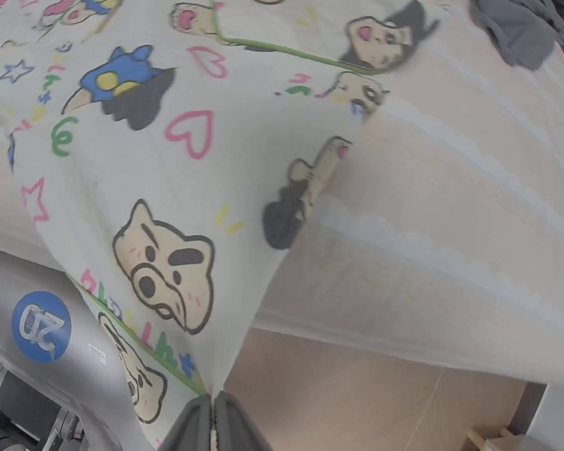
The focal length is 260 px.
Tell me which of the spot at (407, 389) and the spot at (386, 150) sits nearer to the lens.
spot at (386, 150)
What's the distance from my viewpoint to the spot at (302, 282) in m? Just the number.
0.13
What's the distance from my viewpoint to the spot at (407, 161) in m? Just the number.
0.15
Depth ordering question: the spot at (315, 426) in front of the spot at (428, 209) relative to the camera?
No.
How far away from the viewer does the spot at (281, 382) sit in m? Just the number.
0.53
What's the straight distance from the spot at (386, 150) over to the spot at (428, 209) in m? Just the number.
0.04
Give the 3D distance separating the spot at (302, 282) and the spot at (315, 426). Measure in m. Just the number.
0.62
